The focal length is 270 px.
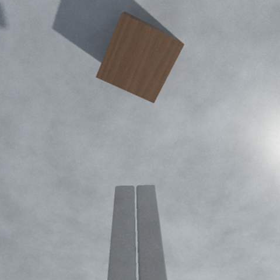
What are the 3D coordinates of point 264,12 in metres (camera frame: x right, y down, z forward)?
(0.123, -0.126, 0.266)

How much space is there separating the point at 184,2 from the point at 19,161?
265 mm

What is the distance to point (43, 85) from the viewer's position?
0.978 feet

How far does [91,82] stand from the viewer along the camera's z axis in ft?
0.974

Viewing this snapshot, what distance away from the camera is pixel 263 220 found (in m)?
0.385

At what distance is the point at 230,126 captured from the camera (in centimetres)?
32.1

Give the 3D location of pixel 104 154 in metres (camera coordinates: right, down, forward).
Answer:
(-0.044, 0.018, 0.337)

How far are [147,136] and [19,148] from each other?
0.515 ft

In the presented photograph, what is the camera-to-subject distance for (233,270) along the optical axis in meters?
0.430

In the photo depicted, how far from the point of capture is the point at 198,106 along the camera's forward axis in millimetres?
310

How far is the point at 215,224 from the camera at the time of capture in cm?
38.9

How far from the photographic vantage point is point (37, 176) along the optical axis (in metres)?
0.352

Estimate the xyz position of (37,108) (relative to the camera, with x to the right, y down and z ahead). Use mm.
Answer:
(-118, -37, 310)

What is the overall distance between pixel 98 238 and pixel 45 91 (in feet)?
0.738

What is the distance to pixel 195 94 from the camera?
303 millimetres

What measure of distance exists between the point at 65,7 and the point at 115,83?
98mm
